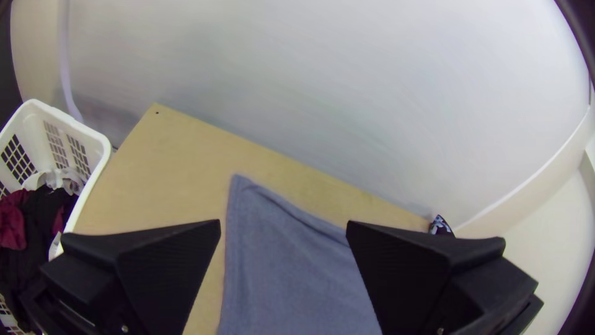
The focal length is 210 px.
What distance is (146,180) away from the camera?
0.32 m

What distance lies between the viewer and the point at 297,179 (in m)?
0.48

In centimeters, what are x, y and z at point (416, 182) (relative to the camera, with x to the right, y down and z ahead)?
(47.4, 3.7, 64.8)

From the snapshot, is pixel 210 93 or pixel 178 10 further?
pixel 210 93

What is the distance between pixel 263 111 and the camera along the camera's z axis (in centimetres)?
49.7

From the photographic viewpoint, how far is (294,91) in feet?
1.48

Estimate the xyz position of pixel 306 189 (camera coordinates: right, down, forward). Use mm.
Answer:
(54, 40, 480)

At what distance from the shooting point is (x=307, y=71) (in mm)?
407

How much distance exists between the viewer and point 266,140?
0.57 metres

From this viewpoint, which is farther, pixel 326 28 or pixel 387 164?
pixel 387 164

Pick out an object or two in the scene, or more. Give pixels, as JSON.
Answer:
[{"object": "basket", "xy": [93, 180]}]

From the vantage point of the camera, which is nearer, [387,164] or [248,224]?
[248,224]

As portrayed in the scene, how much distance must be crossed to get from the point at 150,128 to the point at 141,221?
0.20m

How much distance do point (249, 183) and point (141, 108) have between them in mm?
401

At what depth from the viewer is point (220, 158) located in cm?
42.0

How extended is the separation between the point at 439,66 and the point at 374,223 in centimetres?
43.1

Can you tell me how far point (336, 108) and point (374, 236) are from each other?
44.2cm

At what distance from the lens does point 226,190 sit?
39.0cm
